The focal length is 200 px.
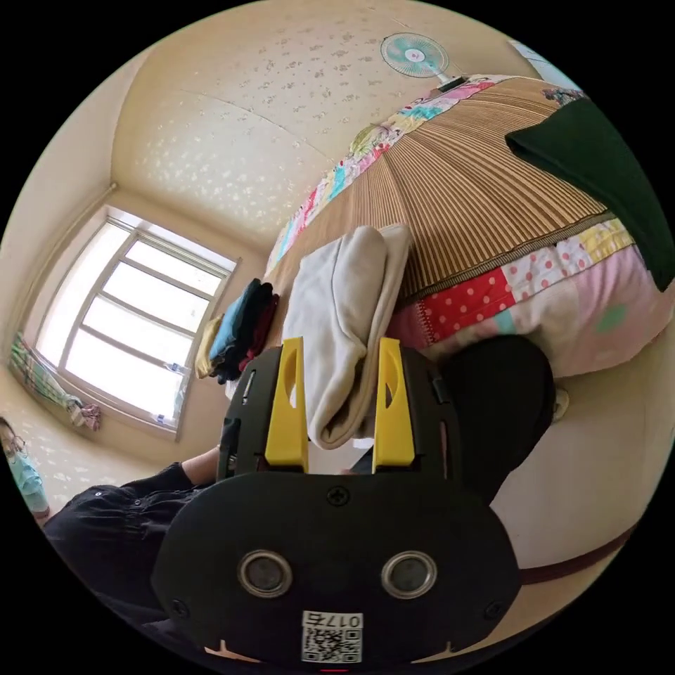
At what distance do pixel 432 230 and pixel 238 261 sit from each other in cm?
228.4

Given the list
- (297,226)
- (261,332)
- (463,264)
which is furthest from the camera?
(297,226)

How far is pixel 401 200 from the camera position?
0.372 m

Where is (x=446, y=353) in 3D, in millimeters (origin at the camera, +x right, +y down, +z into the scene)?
(142, 12, 235)

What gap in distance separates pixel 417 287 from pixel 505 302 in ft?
0.398

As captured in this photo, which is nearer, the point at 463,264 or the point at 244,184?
the point at 463,264

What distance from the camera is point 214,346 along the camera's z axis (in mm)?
820

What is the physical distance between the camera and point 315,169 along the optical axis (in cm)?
129.2

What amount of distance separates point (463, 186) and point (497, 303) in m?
0.250

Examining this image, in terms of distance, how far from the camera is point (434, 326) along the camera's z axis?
0.770ft

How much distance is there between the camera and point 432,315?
23.6cm

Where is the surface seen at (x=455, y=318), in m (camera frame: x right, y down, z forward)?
(0.142, -0.030, 0.213)

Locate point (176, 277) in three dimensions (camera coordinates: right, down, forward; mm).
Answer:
(-1804, -746, 1701)

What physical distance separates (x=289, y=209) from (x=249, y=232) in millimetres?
595

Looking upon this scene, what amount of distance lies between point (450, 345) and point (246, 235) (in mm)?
2466

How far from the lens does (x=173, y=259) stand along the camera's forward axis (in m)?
1.700

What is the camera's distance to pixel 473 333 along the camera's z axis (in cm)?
20.1

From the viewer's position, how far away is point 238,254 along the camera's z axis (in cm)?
199.9

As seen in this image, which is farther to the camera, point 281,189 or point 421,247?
point 281,189

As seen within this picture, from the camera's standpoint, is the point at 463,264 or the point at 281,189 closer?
the point at 463,264

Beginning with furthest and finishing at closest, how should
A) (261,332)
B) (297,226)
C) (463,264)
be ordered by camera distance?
(297,226)
(261,332)
(463,264)

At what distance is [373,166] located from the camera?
0.633 meters

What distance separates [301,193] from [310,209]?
53.6 cm
